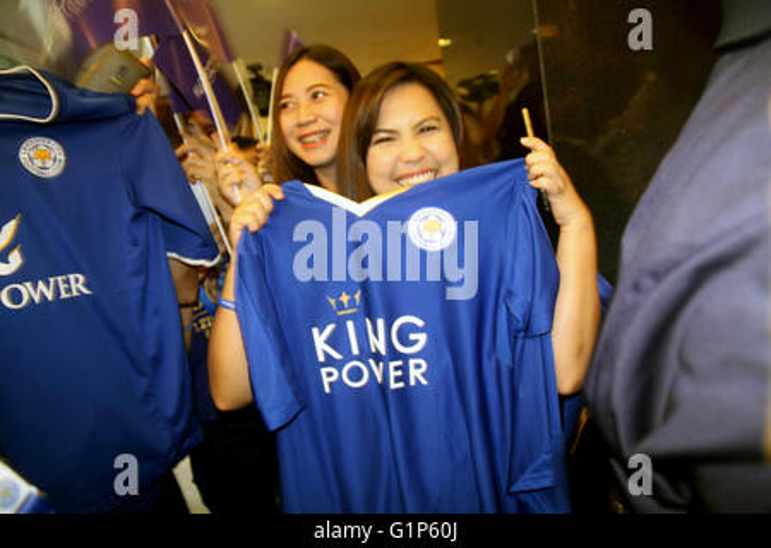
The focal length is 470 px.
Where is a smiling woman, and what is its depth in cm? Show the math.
Pixel: (400, 131)
Opposite edges: (353, 194), (439, 76)
Apparent span = √((439 − 353)² + (194 − 76)²) = 146 px
Real span ≈ 24.3 cm
Distance from the camera = focal length × real span ÷ apparent span = 470 × 24.3 ÷ 146 = 78.2 cm
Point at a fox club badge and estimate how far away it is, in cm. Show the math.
Pixel: (432, 228)
Opposite edges: (408, 225), (454, 232)
Apparent span = √((454 − 408)² + (232 − 225)²) = 47 px
Real span ≈ 6.9 cm
Distance from the camera = focal length × real span ÷ apparent span = 470 × 6.9 ÷ 47 = 69.0 cm
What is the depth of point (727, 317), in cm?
36.9
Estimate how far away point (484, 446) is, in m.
0.682
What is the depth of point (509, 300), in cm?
66.3
